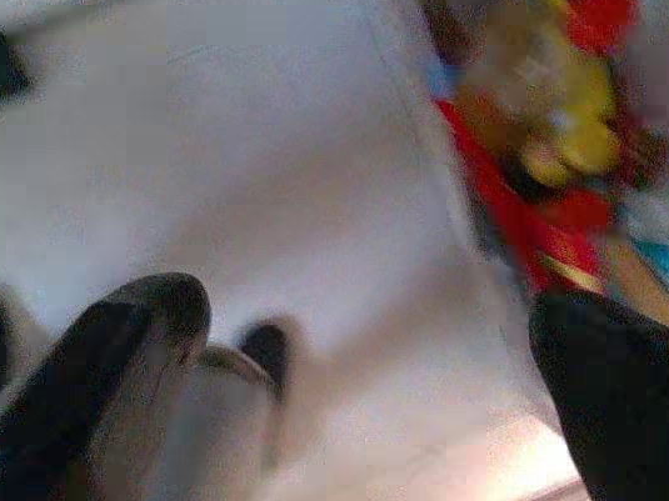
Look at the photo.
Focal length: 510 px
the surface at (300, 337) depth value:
62.2 cm
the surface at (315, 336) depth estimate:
62.4 cm
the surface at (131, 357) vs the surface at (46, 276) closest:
the surface at (131, 357)
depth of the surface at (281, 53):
60.5 cm
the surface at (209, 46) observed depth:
59.8 cm
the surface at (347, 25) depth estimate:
60.8 cm
